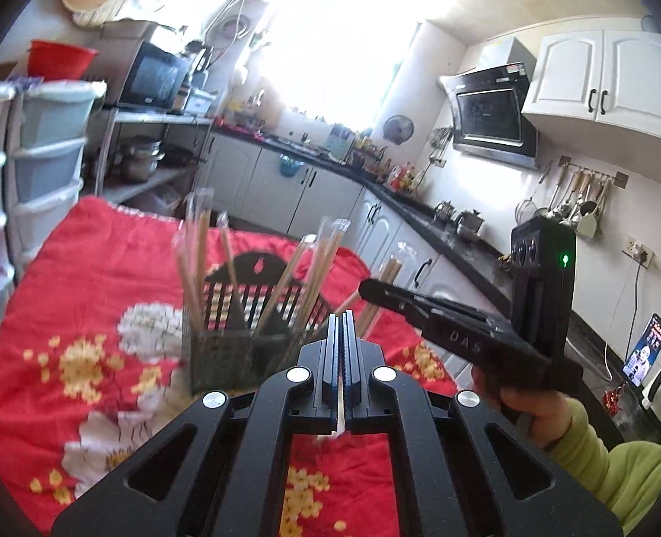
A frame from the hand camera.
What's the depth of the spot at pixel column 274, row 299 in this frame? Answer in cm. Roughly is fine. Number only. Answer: 31
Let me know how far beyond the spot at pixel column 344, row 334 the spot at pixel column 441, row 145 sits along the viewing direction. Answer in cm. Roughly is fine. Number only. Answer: 195
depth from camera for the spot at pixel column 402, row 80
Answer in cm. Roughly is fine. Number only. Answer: 206
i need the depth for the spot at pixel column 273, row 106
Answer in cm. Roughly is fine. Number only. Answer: 202
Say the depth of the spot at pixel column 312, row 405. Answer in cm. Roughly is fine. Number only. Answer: 7
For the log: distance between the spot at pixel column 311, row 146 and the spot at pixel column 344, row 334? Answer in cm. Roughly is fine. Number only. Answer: 231
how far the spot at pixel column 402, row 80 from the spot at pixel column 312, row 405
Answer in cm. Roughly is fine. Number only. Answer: 283
